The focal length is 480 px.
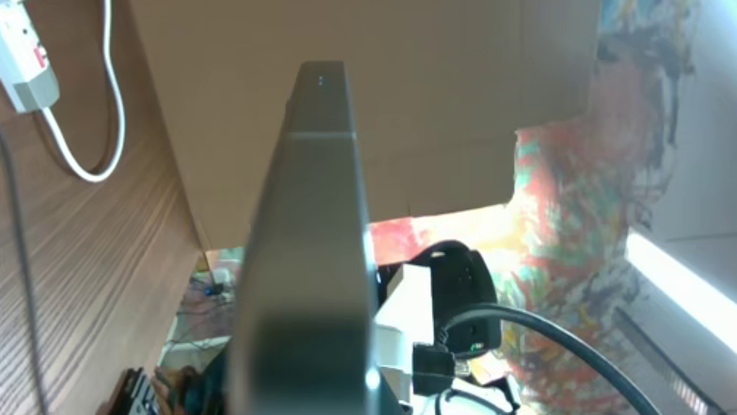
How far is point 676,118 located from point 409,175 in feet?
6.86

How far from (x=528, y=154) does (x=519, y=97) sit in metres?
1.62

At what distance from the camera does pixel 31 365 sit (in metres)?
0.41

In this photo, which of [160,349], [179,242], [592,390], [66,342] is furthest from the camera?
[592,390]

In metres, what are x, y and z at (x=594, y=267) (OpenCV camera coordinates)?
(1.273, 0.341, 2.797)

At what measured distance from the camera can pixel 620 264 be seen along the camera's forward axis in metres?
2.79

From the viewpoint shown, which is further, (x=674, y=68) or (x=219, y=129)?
(x=674, y=68)

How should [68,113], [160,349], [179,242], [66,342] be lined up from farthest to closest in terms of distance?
[179,242], [160,349], [68,113], [66,342]

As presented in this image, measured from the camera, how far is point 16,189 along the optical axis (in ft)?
1.39

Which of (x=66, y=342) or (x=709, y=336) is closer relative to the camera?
(x=66, y=342)

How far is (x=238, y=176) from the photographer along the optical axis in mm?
907

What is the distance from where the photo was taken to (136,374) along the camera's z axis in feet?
1.97

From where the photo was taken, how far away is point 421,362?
0.466 ft

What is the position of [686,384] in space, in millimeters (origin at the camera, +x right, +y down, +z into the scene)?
(1852, 1038, 2909)

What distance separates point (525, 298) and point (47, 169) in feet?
9.07

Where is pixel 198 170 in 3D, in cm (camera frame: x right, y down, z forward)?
(-32.8, -7.1, 89.1)

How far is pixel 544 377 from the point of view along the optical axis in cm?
323.8

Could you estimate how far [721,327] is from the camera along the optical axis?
92.92 inches

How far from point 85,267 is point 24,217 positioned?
0.11m

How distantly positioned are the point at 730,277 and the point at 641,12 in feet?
5.53

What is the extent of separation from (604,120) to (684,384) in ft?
5.57

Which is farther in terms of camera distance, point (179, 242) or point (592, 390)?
point (592, 390)

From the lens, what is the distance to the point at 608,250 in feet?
8.99
